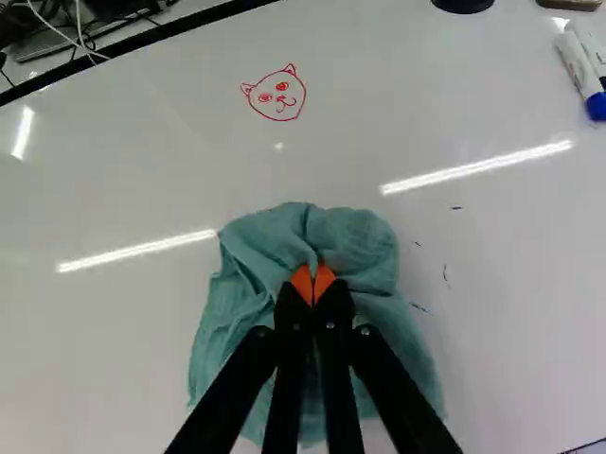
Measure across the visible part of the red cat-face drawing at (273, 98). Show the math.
Real span ≈ 7.2 cm
Opposite edges: (253, 107), (304, 86)
Span in pixels = √((304 - 253)² + (107 - 86)²) = 55 px
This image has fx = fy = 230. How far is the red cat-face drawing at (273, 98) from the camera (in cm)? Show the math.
Distance = focal length × real span / span in pixels = 230 × 7.2 / 55 = 30.1 cm
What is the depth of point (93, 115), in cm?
31.8
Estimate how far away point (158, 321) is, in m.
0.225
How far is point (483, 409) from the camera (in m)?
0.175
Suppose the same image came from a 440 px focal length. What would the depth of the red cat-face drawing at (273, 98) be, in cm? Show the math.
Distance = focal length × real span / span in pixels = 440 × 7.2 / 55 = 57.6 cm
